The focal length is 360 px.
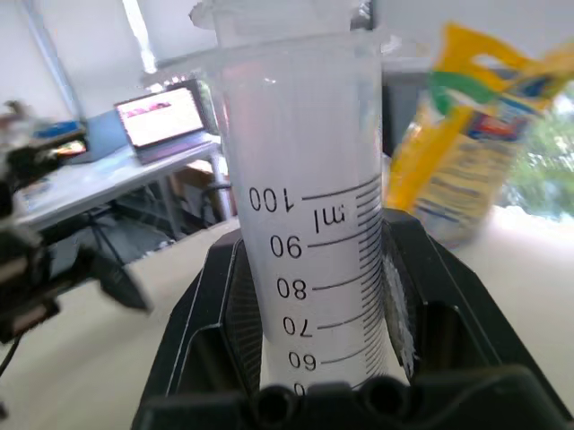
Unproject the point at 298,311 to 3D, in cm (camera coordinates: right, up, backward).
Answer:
(0.4, -2.2, -8.1)

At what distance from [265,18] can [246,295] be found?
0.056 metres

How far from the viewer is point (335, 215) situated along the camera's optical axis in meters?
0.072

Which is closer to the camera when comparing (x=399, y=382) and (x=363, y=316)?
(x=399, y=382)

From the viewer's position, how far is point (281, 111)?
0.067 meters

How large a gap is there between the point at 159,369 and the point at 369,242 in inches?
1.91

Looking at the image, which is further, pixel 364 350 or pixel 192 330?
pixel 364 350

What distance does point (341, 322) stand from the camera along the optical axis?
0.269ft

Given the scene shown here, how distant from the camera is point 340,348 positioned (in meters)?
0.085

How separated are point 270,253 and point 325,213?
1.5cm

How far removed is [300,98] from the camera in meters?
0.066

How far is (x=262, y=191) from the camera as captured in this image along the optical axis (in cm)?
7.3

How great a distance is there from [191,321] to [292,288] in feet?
0.078

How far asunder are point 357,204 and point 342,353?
0.124 ft

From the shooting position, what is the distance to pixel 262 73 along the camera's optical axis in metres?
0.066

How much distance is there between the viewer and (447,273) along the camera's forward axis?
0.066m

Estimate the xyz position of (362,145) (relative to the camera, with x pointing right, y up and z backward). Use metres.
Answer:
(0.016, 0.014, -0.072)

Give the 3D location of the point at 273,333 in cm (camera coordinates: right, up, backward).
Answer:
(-0.2, -2.9, -8.7)

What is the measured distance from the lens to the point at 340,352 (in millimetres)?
85
